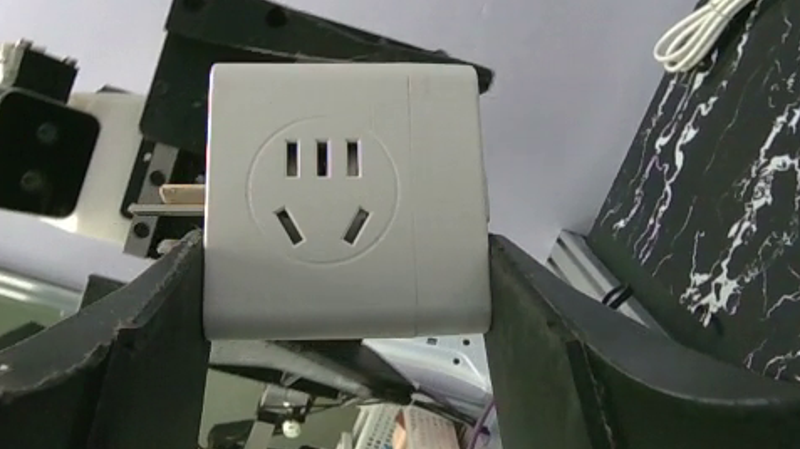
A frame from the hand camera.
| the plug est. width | 5.7 centimeters |
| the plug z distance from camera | 13.3 centimeters |
